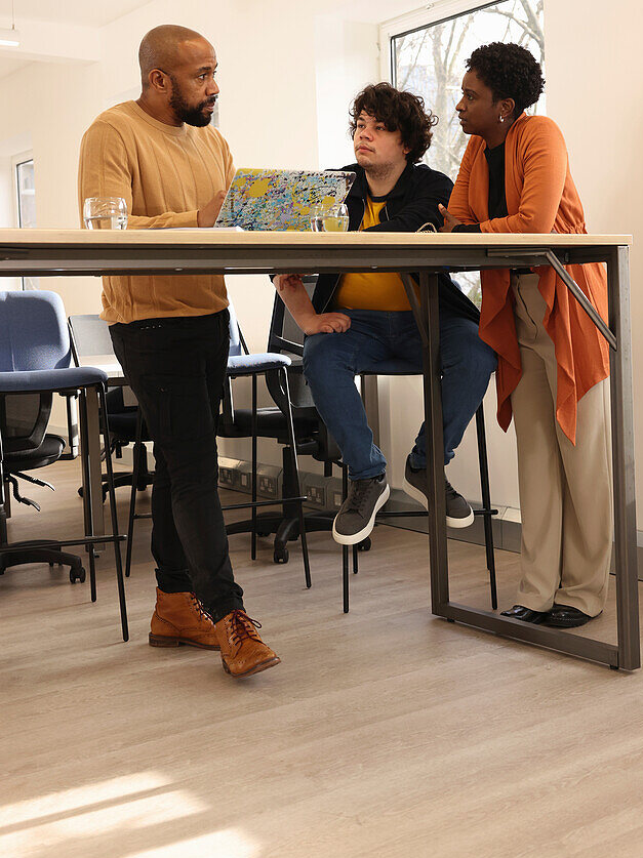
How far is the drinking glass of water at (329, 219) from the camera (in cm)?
212.3
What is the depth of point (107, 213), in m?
1.936
